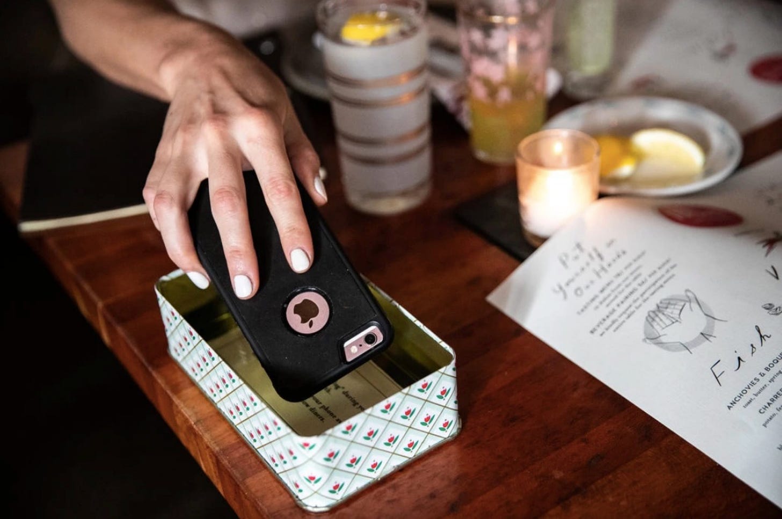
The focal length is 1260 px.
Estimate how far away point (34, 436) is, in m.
1.007
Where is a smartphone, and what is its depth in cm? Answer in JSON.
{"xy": [293, 301], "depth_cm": 74.6}
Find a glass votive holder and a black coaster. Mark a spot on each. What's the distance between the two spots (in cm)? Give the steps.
Glass votive holder: at (555, 179), depth ~ 85.3 cm
Black coaster: at (497, 220), depth ~ 91.4 cm
Difference across the image ~ 4.3 cm
Depth difference = 91.4 - 85.3 = 6.1 cm
Total distance = sqrt(difference across the image**2 + depth difference**2) = sqrt(4.3**2 + 6.1**2) = 7.5 cm
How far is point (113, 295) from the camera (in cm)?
88.7
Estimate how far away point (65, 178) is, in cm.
96.2
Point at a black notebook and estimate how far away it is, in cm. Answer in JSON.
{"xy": [87, 150], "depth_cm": 99.1}
